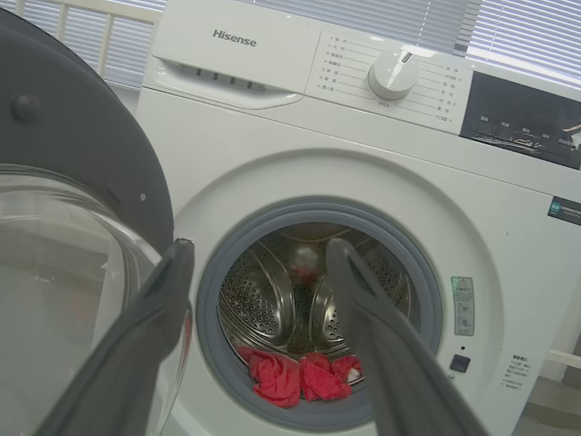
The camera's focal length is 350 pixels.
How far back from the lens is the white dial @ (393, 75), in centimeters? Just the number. 40.0
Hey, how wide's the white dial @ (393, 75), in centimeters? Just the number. 6.2
